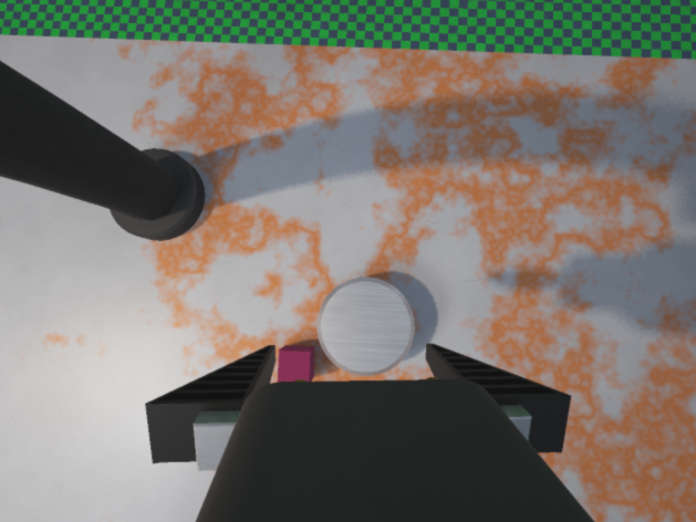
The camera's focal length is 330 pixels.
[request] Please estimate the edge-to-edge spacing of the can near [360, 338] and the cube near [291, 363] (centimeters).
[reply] 1.0 cm
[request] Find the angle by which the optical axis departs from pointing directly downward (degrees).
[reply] 7°
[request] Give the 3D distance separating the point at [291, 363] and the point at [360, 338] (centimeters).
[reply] 6.4 cm
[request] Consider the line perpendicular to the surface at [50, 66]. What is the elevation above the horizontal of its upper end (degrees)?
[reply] 90°
